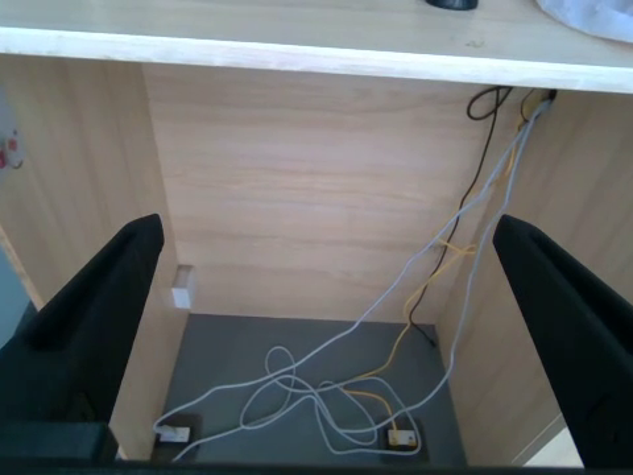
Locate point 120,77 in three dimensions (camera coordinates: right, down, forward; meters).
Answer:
(-0.318, -0.259, 0.709)

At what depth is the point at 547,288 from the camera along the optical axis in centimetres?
11.0

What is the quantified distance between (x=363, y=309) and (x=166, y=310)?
55.0 cm

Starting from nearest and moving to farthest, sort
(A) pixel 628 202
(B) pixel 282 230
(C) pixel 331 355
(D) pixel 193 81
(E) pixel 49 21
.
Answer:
(E) pixel 49 21
(A) pixel 628 202
(D) pixel 193 81
(B) pixel 282 230
(C) pixel 331 355

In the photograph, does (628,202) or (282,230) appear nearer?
(628,202)

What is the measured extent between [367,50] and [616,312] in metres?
0.247

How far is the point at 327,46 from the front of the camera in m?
0.297

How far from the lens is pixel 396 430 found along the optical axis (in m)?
1.105

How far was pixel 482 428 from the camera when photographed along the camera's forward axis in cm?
101.5

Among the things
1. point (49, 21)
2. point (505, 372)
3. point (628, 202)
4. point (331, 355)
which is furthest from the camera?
point (331, 355)

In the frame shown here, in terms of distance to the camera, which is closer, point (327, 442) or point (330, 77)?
point (330, 77)

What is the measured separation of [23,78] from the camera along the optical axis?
17.31 inches

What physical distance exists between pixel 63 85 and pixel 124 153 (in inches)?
8.39

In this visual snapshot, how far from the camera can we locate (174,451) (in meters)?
1.033

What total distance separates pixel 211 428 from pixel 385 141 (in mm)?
790

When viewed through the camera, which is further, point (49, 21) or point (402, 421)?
point (402, 421)

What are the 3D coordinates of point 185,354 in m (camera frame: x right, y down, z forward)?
(-0.358, 0.317, 1.190)

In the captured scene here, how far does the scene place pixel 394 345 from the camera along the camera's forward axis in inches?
49.44

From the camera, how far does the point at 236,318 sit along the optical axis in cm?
127.5

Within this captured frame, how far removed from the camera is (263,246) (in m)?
1.104

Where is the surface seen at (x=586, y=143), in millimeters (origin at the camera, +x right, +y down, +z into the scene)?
(429, -150, 727)

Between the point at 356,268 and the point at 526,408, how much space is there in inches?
19.71

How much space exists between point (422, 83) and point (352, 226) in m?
0.365
